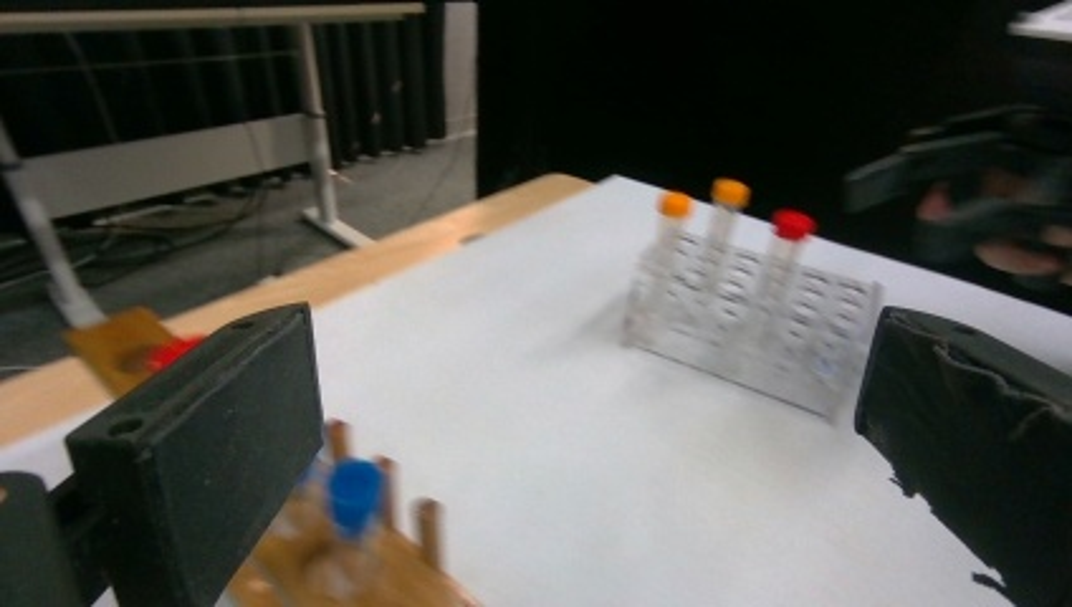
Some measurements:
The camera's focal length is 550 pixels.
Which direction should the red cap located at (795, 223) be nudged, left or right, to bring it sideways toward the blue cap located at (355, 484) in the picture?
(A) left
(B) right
A

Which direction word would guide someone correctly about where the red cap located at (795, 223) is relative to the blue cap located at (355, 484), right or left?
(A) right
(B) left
A

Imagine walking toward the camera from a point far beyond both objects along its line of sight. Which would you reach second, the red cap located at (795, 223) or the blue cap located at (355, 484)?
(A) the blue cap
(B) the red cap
A

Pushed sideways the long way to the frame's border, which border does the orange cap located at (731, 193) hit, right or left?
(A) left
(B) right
A

